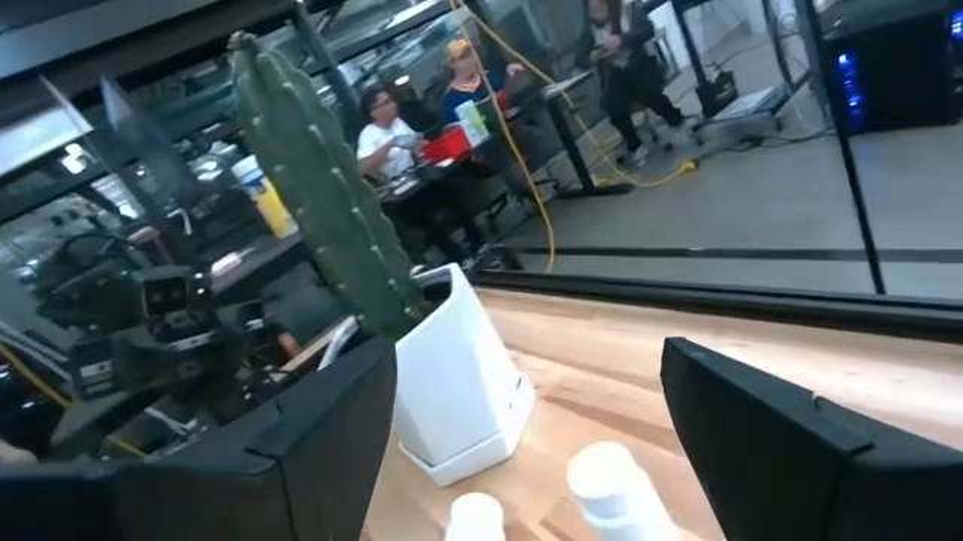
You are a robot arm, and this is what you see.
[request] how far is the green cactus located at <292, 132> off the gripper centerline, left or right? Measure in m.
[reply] left: 0.149 meters
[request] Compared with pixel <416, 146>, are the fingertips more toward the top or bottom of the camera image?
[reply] bottom
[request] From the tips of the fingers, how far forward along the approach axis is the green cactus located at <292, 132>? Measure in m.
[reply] roughly 0.255 meters
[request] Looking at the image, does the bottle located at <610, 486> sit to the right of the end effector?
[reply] yes
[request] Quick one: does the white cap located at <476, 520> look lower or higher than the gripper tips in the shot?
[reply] lower
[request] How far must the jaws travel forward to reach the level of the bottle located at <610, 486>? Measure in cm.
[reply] roughly 9.5 centimeters
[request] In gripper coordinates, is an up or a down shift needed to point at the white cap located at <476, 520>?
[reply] down
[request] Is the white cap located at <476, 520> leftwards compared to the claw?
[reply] yes
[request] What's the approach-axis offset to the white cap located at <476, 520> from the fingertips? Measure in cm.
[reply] roughly 15.3 centimeters
